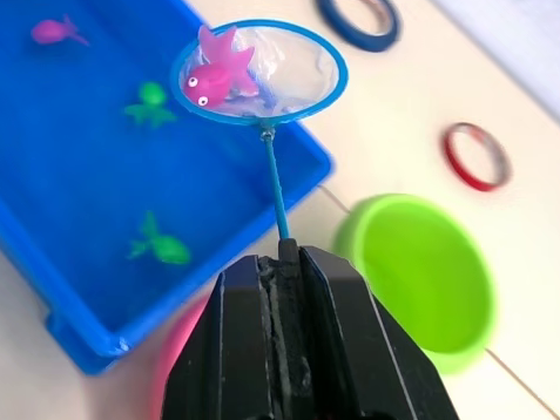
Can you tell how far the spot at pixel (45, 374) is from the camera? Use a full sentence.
The distance between the lens and the spot at pixel (45, 374) is 253 mm.

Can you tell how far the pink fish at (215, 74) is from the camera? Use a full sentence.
The distance between the lens and the pink fish at (215, 74) is 201 mm.

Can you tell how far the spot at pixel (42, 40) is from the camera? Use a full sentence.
The distance between the lens and the spot at pixel (42, 40) is 314 mm.

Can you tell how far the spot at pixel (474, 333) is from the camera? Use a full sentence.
The distance between the lens and the spot at pixel (474, 333) is 316 mm.

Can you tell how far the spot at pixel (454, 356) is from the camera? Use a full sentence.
The distance between the lens and the spot at pixel (454, 356) is 298 mm.

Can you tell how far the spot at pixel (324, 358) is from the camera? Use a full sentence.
The distance between the lens and the spot at pixel (324, 358) is 67 mm.

